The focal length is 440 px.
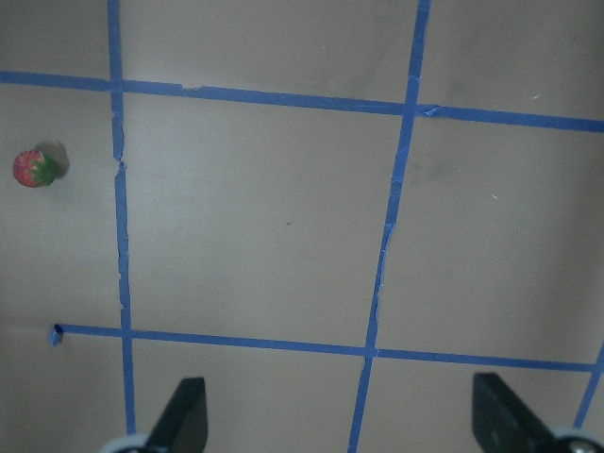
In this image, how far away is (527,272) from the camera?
0.409 meters

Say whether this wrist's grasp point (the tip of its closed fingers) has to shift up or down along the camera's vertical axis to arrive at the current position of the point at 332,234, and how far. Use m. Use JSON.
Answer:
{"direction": "up", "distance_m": 0.052}

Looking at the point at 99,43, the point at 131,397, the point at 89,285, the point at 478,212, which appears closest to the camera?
the point at 99,43

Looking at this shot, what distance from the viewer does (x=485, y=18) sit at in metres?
0.341

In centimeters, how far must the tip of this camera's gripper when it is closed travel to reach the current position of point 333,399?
32.2

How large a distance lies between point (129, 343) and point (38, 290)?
0.100 metres

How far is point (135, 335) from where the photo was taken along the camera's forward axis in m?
0.434

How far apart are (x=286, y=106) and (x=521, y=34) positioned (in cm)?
19.4

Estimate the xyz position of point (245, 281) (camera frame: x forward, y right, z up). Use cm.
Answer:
(41.5, -5.5, -5.1)

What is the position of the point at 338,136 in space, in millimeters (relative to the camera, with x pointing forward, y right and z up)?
(371, 29, 78)

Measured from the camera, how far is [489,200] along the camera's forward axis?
0.388 meters

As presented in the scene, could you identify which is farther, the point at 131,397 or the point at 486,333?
the point at 131,397

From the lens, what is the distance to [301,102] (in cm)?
36.2

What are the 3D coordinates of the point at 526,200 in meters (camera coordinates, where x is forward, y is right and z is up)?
(0.387, 0.197, 0.024)

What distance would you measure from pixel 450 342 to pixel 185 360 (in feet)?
0.874

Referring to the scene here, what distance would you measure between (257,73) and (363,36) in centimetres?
8.9

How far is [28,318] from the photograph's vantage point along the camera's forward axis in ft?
1.408

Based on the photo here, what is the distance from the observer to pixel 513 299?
1.373 feet

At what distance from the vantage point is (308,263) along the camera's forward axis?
0.408 m

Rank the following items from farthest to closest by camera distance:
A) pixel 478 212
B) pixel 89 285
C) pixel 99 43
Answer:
pixel 89 285
pixel 478 212
pixel 99 43

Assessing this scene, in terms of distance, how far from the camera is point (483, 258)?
1.329 ft

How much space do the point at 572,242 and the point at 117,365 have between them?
17.95 inches

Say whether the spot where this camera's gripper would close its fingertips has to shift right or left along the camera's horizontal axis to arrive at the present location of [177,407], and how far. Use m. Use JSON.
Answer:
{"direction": "left", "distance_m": 0.048}

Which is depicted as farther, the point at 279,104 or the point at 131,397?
the point at 131,397

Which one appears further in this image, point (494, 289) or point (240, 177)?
point (494, 289)

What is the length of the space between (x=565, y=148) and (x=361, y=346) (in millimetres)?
257

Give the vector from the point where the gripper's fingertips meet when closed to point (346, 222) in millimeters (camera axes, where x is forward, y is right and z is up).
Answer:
(235, 27, 63)
